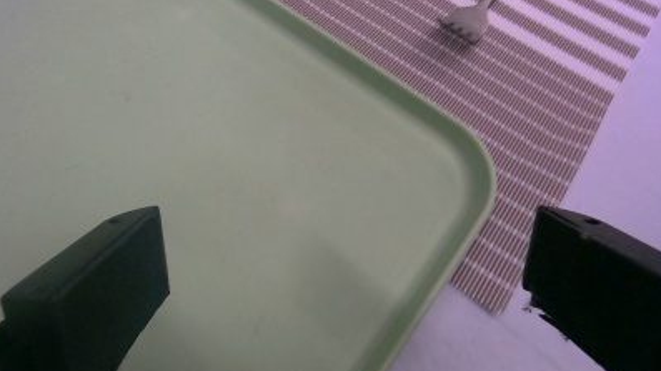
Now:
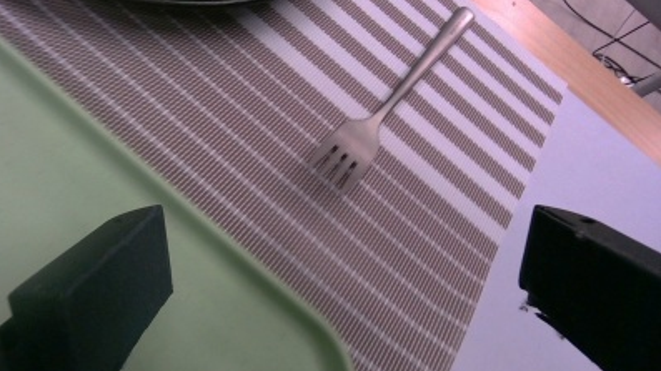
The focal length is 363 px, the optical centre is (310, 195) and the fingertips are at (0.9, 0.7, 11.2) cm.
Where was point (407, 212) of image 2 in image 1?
[519, 69]
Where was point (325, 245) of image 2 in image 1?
[452, 91]
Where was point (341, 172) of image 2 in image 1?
[458, 43]
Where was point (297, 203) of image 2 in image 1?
[426, 64]
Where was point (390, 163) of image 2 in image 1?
[500, 37]
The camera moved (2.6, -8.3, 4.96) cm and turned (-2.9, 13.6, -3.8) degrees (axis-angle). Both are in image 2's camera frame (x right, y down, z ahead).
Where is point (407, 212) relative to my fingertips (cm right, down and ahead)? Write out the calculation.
Same point in image 1: (519, 69)
Lens distortion: small
Corrected for the turn = (519, 69) rotated by (2.9, -13.6, 3.8) degrees = (426, 72)
Disparity in y = 72 − 212 = -140 px
Pixels from centre = 72 − 195 = -123 px
Depth = (focal length × move down − pixels from centre × move ahead) ÷ disparity = (363 × (-8.3) − (-123) × 4.96) ÷ (-140) = (-3012.9 − (-610.08)) ÷ (-140) = -2402.82 ÷ (-140) = 17.2 cm
Right of the camera = (x − centre x) × depth ÷ focal length = (407 − 310) × 17.2 ÷ 363 = 4.6 cm
Down from the camera = (y − centre y) × depth ÷ focal length = (212 − 195) × 17.2 ÷ 363 = 0.8 cm
From the fingertips = (right, down, depth) − fingertips = (4.6, 0.8, 17.2) − (0.9, 0.7, 11.2) = (3.7, 0.1, 6.0) cm
Is that point where the fingertips would close? no
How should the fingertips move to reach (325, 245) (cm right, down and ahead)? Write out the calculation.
Same point in image 1: (452, 91)
Lens distortion: small
Corrected for the turn = (452, 91) rotated by (2.9, -13.6, 3.8) degrees = (368, 84)
Disparity in y = 84 − 245 = -161 px
Pixels from centre = 84 − 195 = -111 px
Depth = (focal length × move down − pixels from centre × move ahead) ÷ disparity = (363 × (-8.3) − (-111) × 4.96) ÷ (-161) = (-3012.9 − (-550.56)) ÷ (-161) = -2462.34 ÷ (-161) = 15.3 cm
Right of the camera = (x − centre x) × depth ÷ focal length = (325 − 310) × 15.3 ÷ 363 = 0.6 cm
Down from the camera = (y − centre y) × depth ÷ focal length = (245 − 195) × 15.3 ÷ 363 = 2.1 cm
From the fingertips = (right, down, depth) − fingertips = (0.6, 2.1, 15.3) − (0.9, 0.7, 11.2) = (-0.3, 1.4, 4.1) cm
Is that point where the fingertips would close? no
